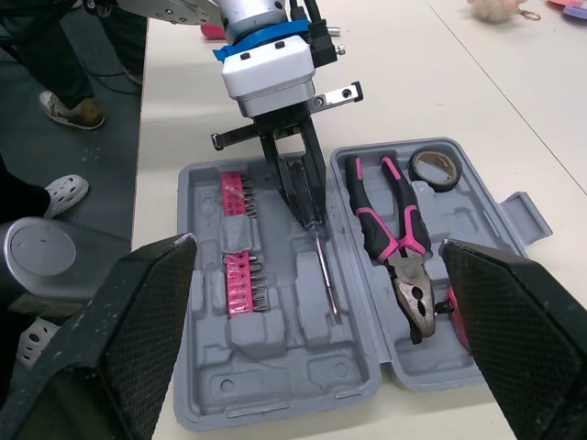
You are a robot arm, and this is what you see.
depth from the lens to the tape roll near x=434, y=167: 31.6 centimetres.
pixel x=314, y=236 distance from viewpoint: 27.0 centimetres.
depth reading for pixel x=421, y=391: 20.7 centimetres.
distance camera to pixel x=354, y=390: 20.2 centimetres.
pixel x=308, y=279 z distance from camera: 24.8 centimetres.
